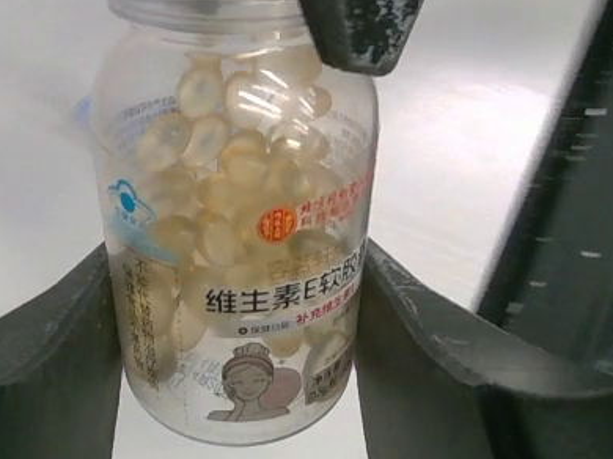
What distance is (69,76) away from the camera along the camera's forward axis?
15.59 inches

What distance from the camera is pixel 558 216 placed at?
1.330 ft

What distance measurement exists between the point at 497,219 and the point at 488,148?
0.151ft

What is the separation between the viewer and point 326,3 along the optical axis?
77 millimetres

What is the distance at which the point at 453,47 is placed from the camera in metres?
0.40

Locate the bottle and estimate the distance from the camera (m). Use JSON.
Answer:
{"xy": [239, 203], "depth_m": 0.093}

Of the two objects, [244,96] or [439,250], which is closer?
[244,96]

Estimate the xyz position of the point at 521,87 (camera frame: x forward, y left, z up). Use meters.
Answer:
(0.405, -0.138, 0.093)

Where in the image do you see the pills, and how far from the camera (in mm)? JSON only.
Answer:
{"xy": [231, 132], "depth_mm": 89}

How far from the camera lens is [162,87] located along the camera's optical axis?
0.292 feet

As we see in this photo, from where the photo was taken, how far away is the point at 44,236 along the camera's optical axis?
0.40 m

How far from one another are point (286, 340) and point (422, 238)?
30.6cm

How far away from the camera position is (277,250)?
9.8 cm

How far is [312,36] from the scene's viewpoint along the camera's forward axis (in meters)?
0.08

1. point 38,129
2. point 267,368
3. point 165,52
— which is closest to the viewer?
point 165,52

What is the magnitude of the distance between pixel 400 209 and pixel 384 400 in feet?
0.98

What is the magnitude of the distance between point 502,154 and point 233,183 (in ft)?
1.13

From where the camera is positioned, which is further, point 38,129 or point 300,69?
point 38,129

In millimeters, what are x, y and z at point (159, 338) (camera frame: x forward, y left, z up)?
(111, 27, -19)
